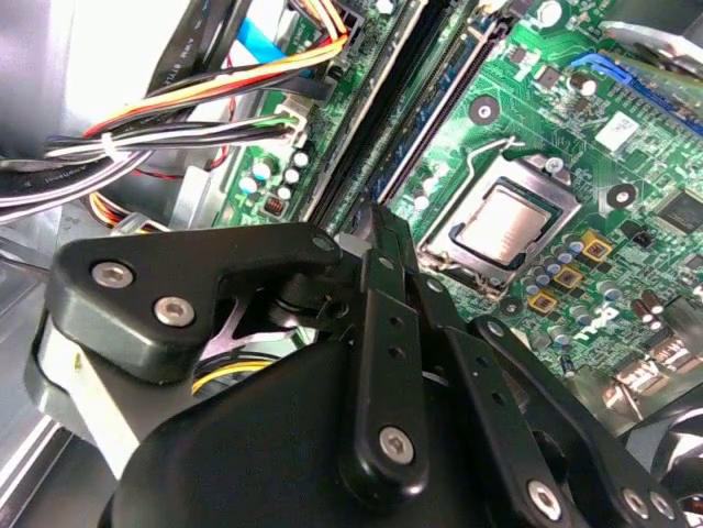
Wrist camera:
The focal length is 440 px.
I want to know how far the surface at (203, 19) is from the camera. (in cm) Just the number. 11.4
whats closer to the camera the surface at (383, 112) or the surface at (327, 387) surface at (327, 387)
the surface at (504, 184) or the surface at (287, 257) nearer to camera surface at (287, 257)
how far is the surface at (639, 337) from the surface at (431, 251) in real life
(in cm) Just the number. 13.0
